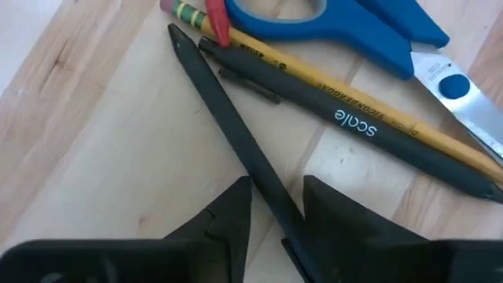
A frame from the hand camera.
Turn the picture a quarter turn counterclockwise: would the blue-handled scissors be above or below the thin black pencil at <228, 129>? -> above
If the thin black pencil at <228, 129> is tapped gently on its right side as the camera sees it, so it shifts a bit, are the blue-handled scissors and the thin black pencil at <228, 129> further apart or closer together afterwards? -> further apart
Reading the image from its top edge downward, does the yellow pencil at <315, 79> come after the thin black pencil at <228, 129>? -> no
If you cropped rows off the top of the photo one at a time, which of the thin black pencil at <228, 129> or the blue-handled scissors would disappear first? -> the blue-handled scissors
